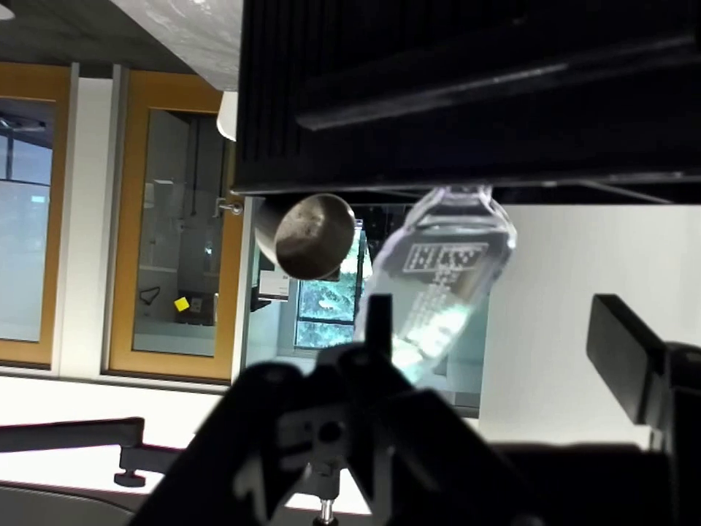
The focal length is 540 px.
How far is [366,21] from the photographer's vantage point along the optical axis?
6.36 inches

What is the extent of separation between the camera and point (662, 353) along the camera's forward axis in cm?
12.1

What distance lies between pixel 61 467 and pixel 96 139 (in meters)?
3.835

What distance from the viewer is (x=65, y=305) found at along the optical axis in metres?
4.027

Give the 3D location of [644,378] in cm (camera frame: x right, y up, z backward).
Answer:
(7.1, -2.8, -12.5)

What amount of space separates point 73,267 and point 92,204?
0.468 metres

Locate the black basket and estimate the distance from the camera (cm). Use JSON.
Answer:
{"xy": [541, 146], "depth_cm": 11.3}

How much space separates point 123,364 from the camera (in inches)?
160.18

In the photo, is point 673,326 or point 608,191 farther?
point 673,326

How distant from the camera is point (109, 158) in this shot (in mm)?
3960

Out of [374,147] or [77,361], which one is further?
[77,361]

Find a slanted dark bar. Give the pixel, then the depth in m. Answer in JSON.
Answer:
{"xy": [497, 83], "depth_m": 0.119}

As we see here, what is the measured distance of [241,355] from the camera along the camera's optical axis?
12.832ft

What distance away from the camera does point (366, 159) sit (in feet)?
0.521

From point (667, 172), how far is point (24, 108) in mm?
4777

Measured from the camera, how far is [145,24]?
34.4 centimetres

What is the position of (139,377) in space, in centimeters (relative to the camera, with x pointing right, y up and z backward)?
(-153.3, -83.5, -404.6)

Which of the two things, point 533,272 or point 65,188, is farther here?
point 65,188

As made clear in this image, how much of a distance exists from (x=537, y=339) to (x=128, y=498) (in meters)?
0.877
